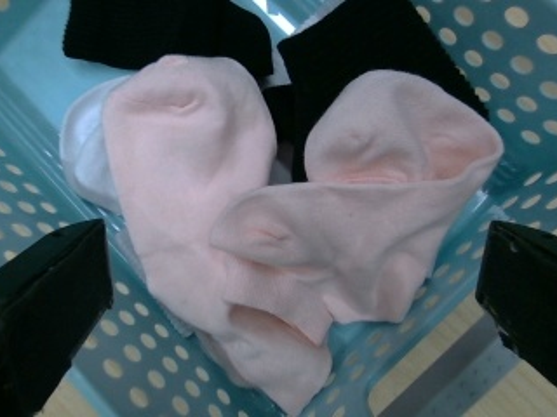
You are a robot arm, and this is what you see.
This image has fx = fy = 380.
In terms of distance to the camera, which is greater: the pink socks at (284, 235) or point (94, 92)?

point (94, 92)

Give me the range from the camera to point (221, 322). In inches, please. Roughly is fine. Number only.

7

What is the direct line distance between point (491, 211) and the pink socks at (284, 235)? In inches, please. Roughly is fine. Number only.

4

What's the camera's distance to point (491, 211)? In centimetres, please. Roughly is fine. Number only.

19

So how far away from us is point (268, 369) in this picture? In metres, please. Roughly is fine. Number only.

0.17

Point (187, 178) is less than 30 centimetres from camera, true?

yep

